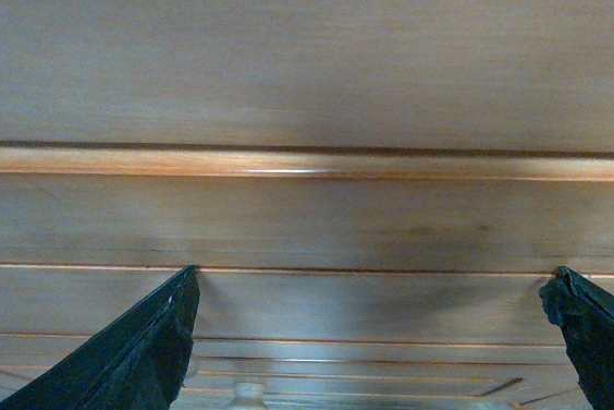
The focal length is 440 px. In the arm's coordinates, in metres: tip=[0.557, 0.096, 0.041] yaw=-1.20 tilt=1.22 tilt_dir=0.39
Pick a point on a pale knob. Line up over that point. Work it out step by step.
Pale knob: at (246, 401)
Where the gripper would land: (366, 276)
Offset right in the image ≈ -0.059 m
Offset up in the image ≈ 0.008 m, after correcting for the viewing angle (in raw pixels, the point is below the landing spot)
Image right, in the arm's axes = (cos(yaw), sin(yaw)) = (cos(-1.20), sin(-1.20)) = (0.362, -0.932)
Image up, in the arm's axes = (-sin(yaw), cos(yaw)) = (0.932, 0.362)
Move = offset right × image right + offset up × image up = -0.059 × (0.362, -0.932) + 0.008 × (0.932, 0.362) = (-0.014, 0.058) m
New position = tip + move = (0.557, 0.096) + (-0.014, 0.058) = (0.543, 0.154) m
Length of the move = √((-0.014)² + 0.058²) = 0.060 m
Lined up already (within 0.02 m)? 0.060 ≥ 0.02, so no
